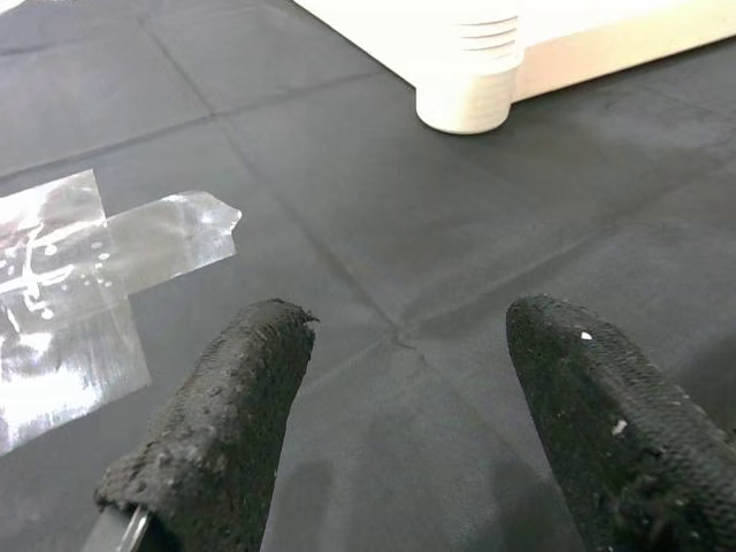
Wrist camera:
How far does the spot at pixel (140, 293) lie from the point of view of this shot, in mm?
184 millimetres or so.
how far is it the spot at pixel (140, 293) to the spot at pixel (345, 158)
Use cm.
~12.1 centimetres
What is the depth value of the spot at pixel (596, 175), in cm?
Maybe 23.3 centimetres.
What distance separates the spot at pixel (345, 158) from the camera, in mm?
I'd say 247 millimetres.
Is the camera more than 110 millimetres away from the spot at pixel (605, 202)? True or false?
True
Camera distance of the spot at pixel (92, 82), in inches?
The depth is 12.6 inches.
